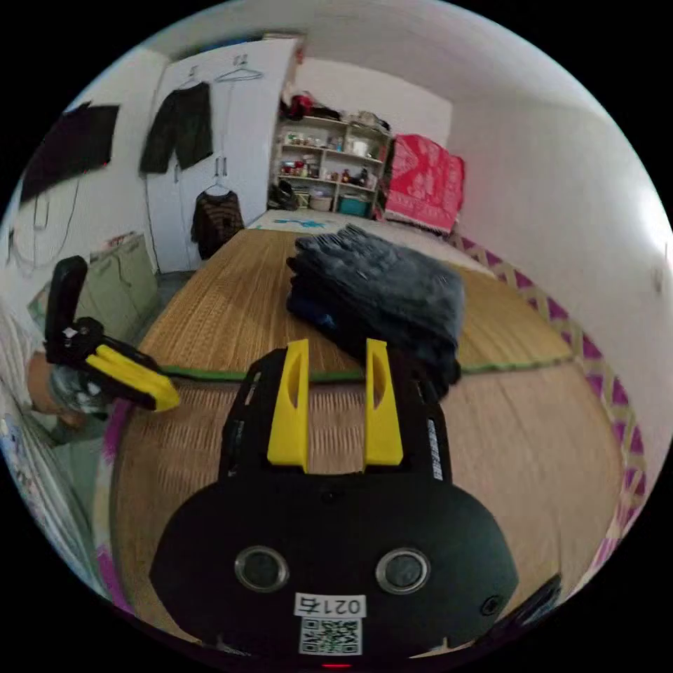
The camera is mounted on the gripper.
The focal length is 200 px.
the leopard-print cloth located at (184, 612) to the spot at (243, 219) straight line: Leopard-print cloth not visible
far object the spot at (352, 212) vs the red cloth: The spot at (352, 212)
